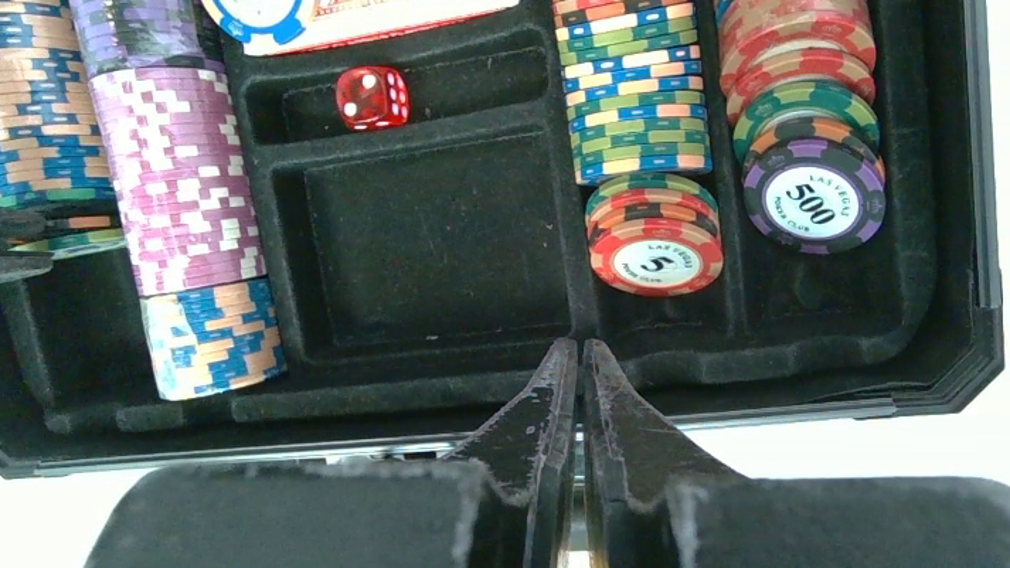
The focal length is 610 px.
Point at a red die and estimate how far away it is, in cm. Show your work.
Location: (371, 97)
Edges: (336, 100), (408, 94)
Apparent size = √((408 − 336)² + (100 − 94)²) = 72 px
Actual size ≈ 2.2 cm
Distance from the camera = focal length × actual size / apparent size = 610 × 2.2 / 72 = 18.6 cm
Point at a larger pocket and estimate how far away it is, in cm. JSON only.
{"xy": [435, 240], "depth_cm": 21.0}
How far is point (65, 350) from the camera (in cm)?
21.6
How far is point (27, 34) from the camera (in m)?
0.185
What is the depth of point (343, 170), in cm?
21.1
